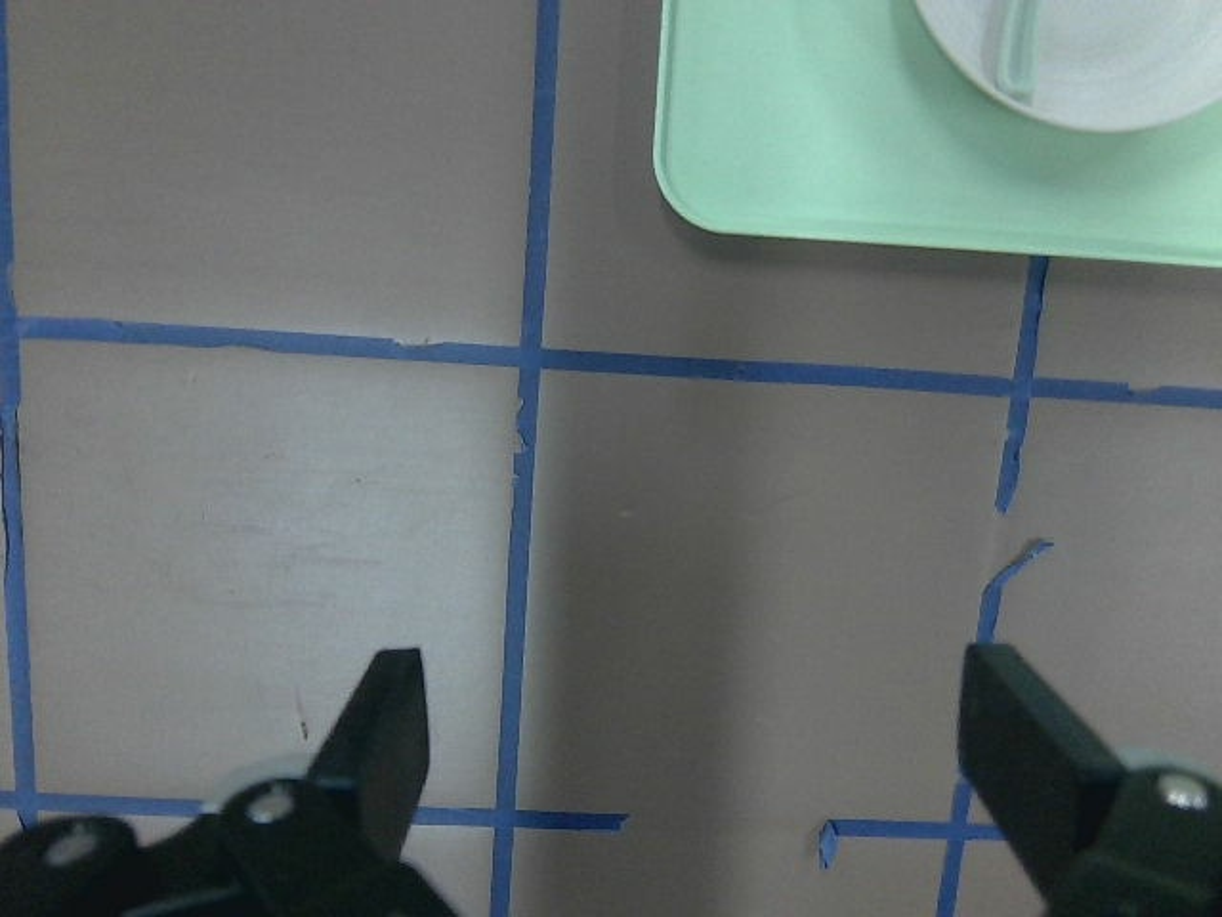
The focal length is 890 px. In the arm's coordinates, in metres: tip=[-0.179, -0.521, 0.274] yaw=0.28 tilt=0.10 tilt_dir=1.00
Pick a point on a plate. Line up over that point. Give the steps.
Plate: pixel (1083, 65)
Spot straight below the gripper: (621, 456)
Error right in the picture ≈ 0.213 m
Error up in the picture ≈ 0.177 m
Picture right, in the arm's axes = (cos(yaw), sin(yaw)) = (cos(0.28), sin(0.28)) = (0.961, 0.276)
Picture up, in the arm's axes = (-sin(yaw), cos(yaw)) = (-0.276, 0.961)
Move = error right × picture right + error up × picture up = 0.213 × (0.961, 0.276) + 0.177 × (-0.276, 0.961) = (0.156, 0.229) m
Goal = tip + move = (-0.179, -0.521) + (0.156, 0.229) = (-0.023, -0.292) m
Distance to move = √(0.156² + 0.229²) = 0.277 m
Lined up to begin with (within 0.02 m)? 0.277 ≥ 0.02, so no
